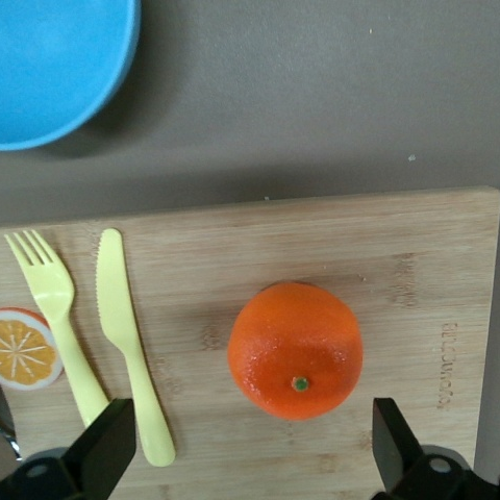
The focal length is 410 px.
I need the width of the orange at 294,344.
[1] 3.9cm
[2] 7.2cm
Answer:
[2] 7.2cm
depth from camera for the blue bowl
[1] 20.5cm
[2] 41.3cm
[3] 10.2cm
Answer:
[1] 20.5cm
